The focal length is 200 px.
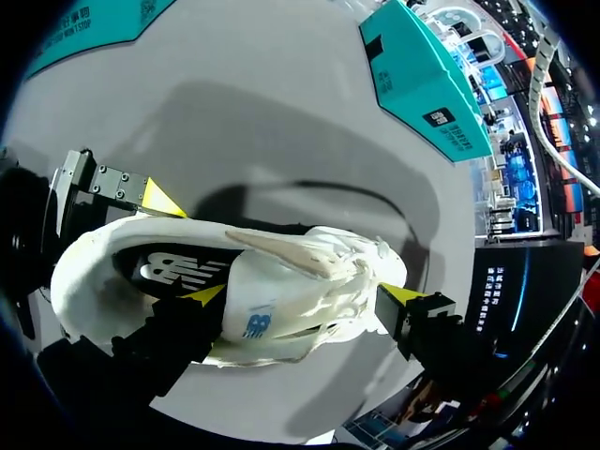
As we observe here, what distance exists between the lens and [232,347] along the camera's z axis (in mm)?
88

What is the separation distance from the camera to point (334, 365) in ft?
0.699

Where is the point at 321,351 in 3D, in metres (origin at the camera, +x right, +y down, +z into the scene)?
(0.021, 0.167, 0.205)

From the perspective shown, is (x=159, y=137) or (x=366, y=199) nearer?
(x=159, y=137)

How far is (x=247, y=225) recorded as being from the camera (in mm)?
179

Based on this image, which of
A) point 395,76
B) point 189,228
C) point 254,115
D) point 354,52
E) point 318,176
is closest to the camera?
point 189,228

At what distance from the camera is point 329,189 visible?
0.738 feet

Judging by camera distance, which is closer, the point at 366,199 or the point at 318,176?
the point at 318,176

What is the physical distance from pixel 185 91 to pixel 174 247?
16.2cm

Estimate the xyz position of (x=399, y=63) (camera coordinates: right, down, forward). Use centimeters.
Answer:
(16.2, -25.9, 23.4)

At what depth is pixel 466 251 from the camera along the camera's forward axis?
483 millimetres

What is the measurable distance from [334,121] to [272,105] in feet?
0.277

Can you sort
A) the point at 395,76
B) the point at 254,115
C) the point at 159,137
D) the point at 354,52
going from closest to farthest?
the point at 159,137, the point at 254,115, the point at 395,76, the point at 354,52

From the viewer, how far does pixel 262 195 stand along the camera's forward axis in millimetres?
187

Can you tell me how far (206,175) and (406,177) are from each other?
0.301 m

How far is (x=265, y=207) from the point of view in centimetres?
18.8

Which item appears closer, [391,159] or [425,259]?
[391,159]

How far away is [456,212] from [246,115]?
548 mm

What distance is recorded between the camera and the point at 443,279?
378 millimetres

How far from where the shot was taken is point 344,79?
0.841 feet

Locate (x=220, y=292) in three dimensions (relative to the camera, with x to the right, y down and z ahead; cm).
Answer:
(-4.4, 4.0, 9.2)

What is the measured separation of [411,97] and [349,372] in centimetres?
44.0

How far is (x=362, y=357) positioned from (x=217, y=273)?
0.258 metres
